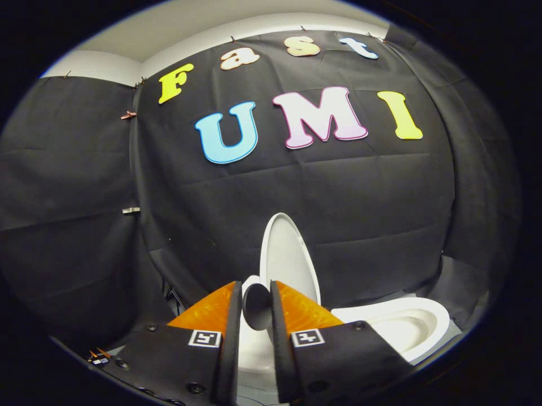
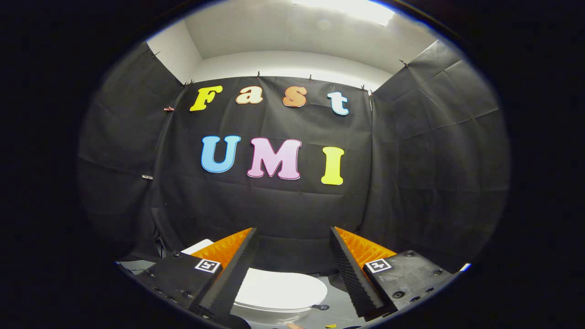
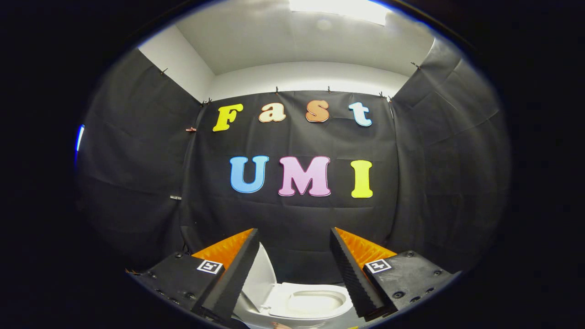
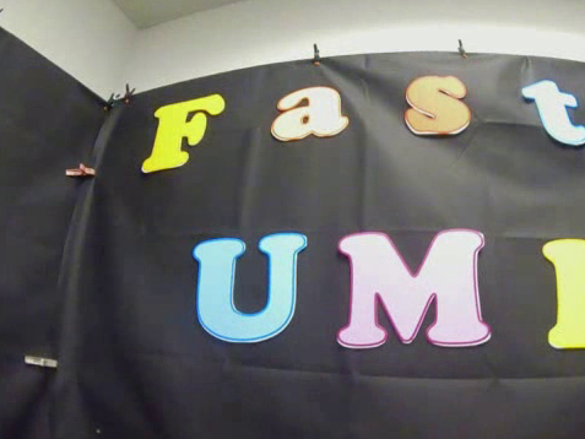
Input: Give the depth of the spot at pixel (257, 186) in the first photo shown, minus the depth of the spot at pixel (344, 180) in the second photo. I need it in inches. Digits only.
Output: -11.4
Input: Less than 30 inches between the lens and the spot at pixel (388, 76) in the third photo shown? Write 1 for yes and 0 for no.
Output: 0
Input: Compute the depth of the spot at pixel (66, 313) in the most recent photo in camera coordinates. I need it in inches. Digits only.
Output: 40.9
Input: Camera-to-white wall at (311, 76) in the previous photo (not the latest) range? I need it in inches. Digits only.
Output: 68.4
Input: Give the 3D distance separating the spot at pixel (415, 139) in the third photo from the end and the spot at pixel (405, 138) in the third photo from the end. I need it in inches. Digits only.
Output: 4.3
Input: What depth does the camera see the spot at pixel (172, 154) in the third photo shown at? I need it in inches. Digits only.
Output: 35.1
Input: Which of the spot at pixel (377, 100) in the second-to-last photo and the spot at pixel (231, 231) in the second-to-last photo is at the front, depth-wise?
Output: spot at pixel (231, 231) in the second-to-last photo
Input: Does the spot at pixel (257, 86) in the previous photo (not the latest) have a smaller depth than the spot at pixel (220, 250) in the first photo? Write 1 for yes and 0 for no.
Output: 0
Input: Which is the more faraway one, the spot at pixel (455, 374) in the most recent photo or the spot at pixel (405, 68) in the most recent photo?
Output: spot at pixel (405, 68) in the most recent photo
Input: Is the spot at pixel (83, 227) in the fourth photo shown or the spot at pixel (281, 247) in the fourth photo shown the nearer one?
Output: spot at pixel (281, 247) in the fourth photo shown
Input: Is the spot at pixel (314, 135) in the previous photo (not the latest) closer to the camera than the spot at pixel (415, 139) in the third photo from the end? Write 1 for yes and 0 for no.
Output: 0
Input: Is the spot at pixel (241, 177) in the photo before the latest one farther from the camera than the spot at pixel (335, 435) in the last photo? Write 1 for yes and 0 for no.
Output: 1
